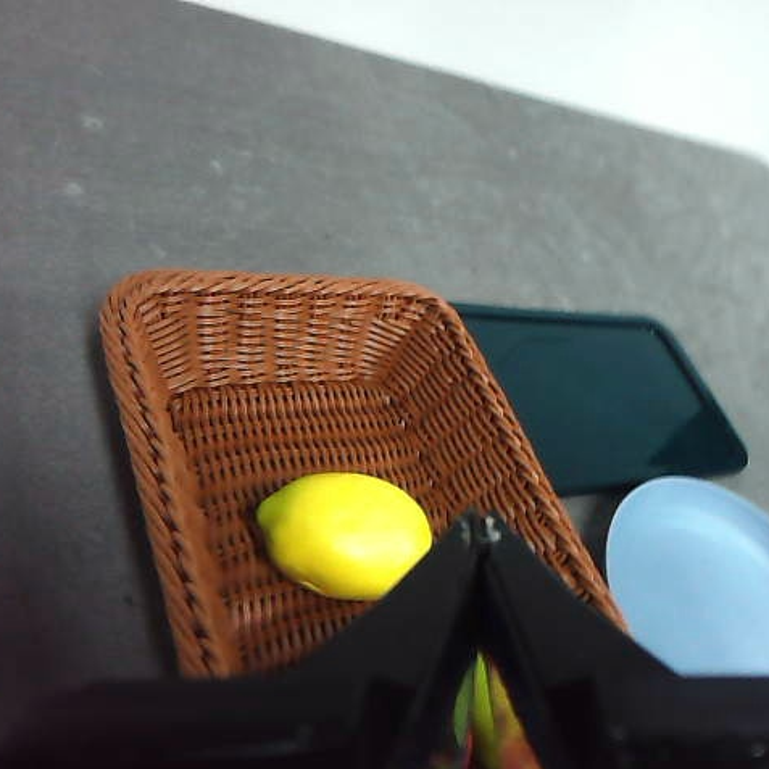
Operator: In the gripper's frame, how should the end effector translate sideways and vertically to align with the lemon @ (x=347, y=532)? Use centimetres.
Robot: 5.7 centimetres left / 9.7 centimetres down
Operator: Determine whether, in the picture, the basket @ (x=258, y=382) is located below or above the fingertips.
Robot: above
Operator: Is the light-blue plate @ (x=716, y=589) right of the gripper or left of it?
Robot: right
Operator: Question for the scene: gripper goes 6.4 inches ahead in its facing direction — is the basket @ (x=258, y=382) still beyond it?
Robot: yes
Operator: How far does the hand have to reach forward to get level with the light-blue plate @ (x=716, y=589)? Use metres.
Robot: 0.301 metres
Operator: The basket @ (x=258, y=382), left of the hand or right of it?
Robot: left
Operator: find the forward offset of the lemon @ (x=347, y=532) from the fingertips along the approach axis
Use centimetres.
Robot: 15.9 centimetres
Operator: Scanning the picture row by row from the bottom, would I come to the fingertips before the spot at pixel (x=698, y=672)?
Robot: no
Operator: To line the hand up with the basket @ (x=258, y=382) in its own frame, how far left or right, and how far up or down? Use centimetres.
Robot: 12.4 centimetres left / 6.9 centimetres down
